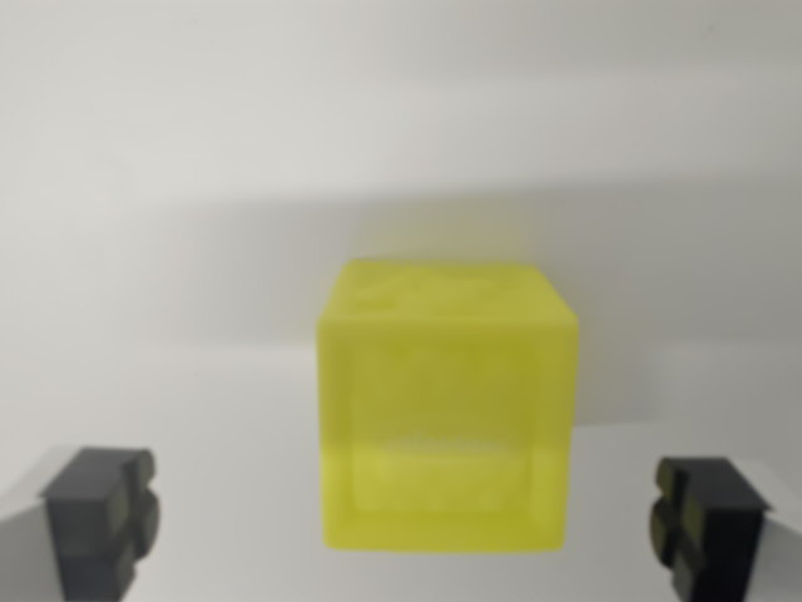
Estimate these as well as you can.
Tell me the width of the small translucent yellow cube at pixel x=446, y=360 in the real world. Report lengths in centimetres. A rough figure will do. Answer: 5 centimetres
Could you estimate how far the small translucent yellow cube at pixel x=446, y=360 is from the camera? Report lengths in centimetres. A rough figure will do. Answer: 13 centimetres
